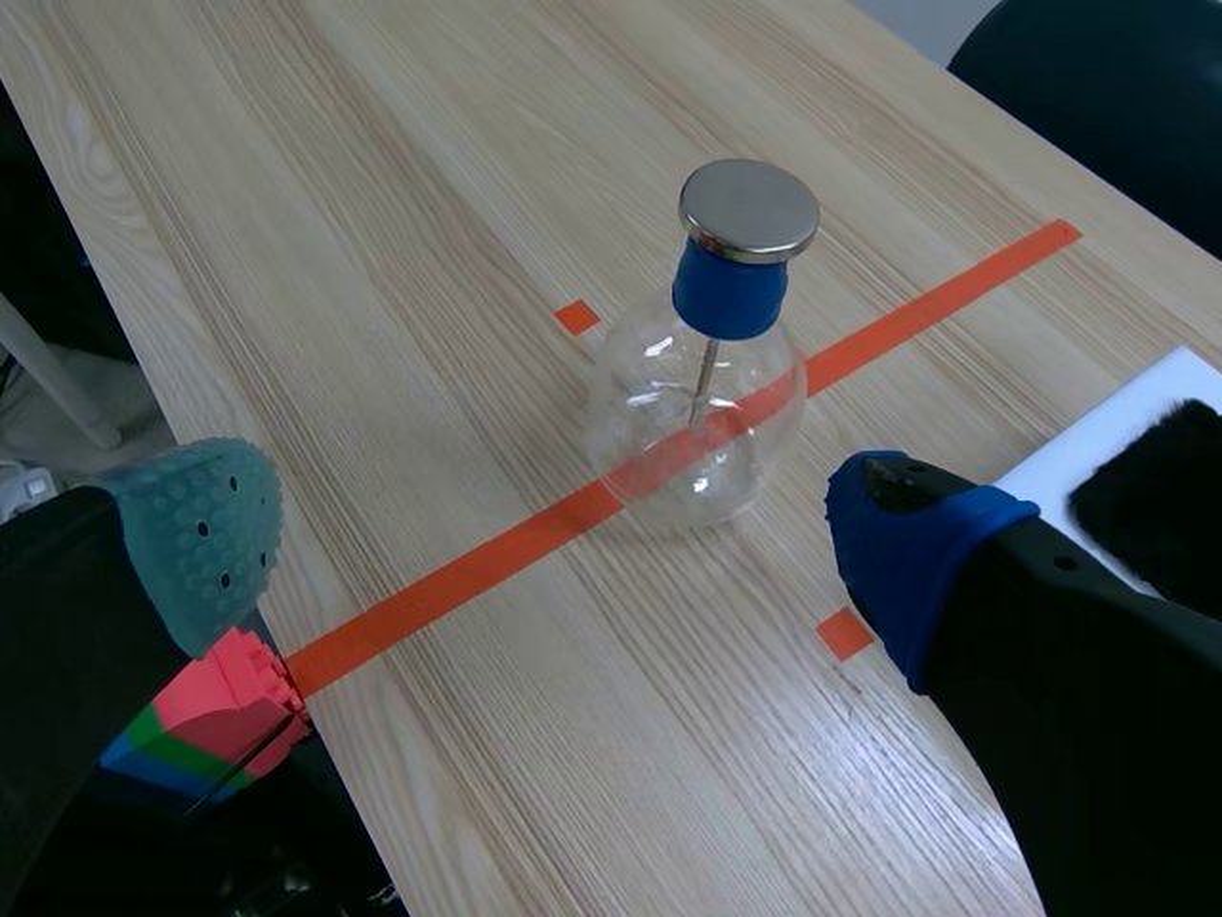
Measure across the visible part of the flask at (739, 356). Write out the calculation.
Real size ≈ 7.8 cm
Edges: (637, 305), (805, 389)
Size in the image = √((805 - 637)² + (389 - 305)²) = 188 px
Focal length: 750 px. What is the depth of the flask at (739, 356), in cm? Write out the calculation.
Depth = focal length × real size / size in the image = 750 × 7.8 / 188 = 31.1 cm
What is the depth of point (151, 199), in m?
0.436
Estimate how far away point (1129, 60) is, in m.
0.535
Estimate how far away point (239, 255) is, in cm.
41.9
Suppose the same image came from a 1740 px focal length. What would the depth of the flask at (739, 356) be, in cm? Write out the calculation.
Depth = focal length × real size / size in the image = 1740 × 7.8 / 188 = 72.2 cm
